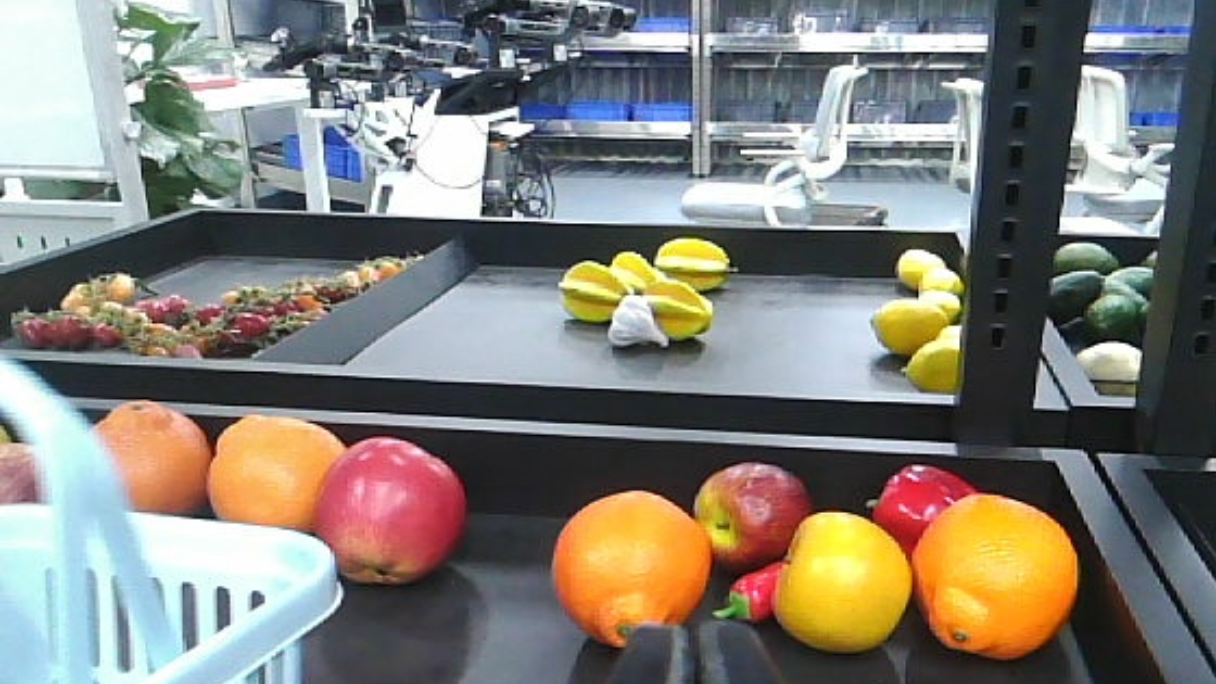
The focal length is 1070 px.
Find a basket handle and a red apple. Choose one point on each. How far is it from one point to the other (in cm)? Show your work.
Basket handle: pixel (83, 489), depth ≈ 35.2 cm
Red apple: pixel (394, 507), depth ≈ 67.2 cm
Offset in the image plane ≈ 3.0 cm
Depth offset = 67.2 - 35.2 = 32.0 cm
Straight-line distance = sqrt(offset in the image plane^2 + depth offset^2) = sqrt(3.0^2 + 32.0^2) = 32.1 cm
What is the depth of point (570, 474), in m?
0.798
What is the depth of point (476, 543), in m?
0.775
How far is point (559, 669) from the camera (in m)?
0.622
